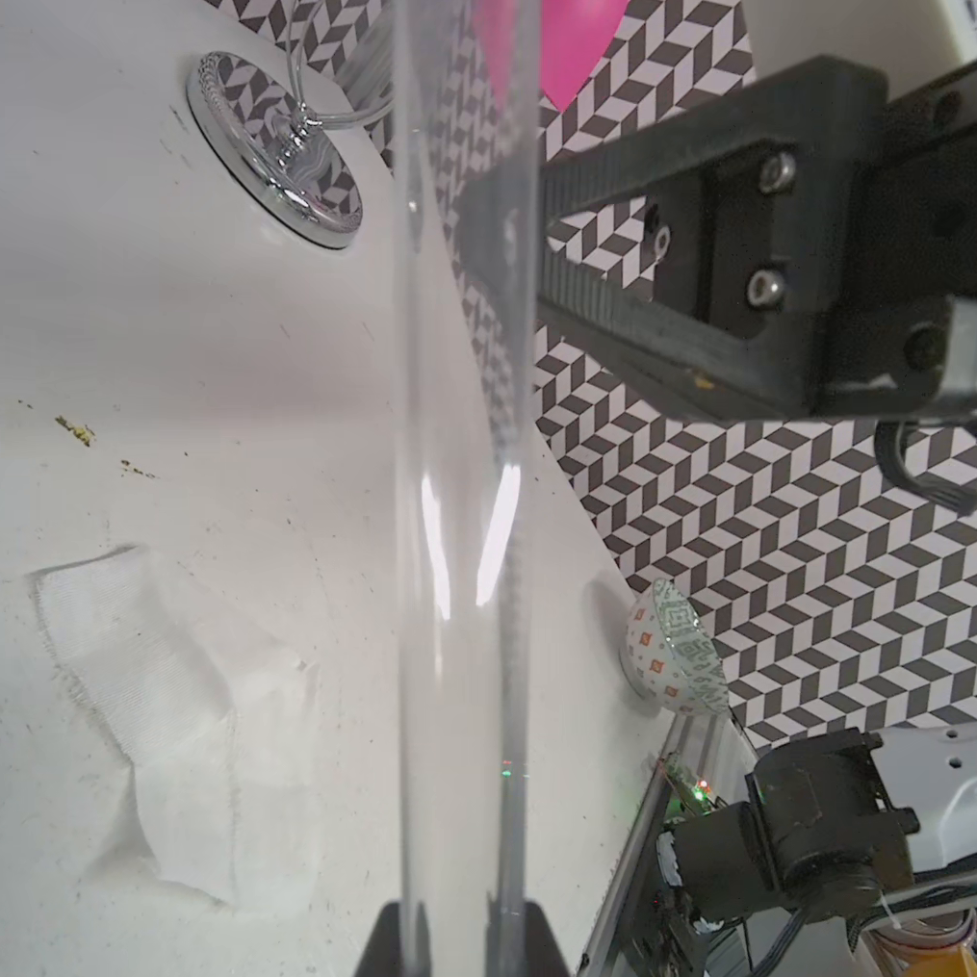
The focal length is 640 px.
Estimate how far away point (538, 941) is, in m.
0.08
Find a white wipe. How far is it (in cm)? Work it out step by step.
Location: (197, 690)
Edge pixels: (128, 548), (302, 907)
Size in pixels = sqrt((302 - 128)^2 + (907 - 548)^2) = 399 px
True size: about 14.6 cm
Depth = focal length * true size / size in pixels = 640 * 14.6 / 399 = 23.4 cm
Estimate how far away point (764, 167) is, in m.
0.13
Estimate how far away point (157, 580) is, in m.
0.26
